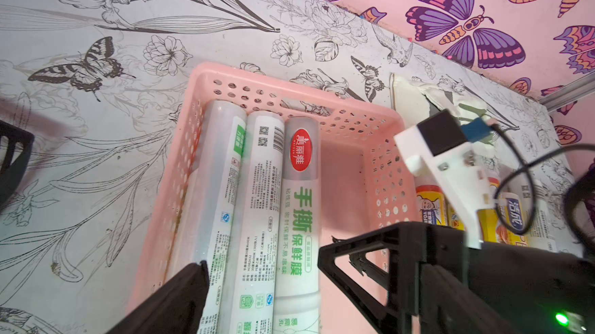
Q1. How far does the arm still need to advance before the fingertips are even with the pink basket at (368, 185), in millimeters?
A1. 215 mm

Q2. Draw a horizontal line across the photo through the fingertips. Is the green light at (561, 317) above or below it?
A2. below

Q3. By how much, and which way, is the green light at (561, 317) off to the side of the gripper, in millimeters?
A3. right: 119 mm

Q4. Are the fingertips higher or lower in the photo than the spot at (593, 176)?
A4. lower

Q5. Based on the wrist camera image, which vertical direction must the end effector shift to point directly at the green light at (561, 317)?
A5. down

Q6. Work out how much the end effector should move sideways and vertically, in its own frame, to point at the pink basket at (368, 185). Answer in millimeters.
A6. right: 77 mm, down: 110 mm

